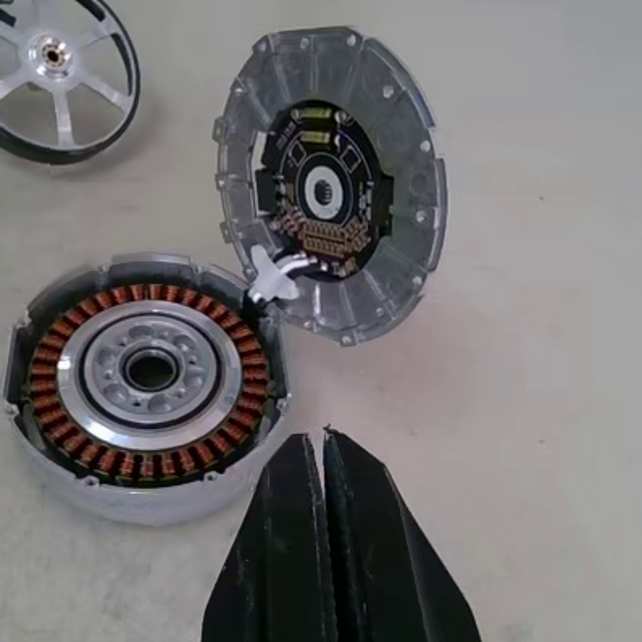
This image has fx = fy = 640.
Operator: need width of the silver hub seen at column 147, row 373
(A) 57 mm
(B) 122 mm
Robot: A
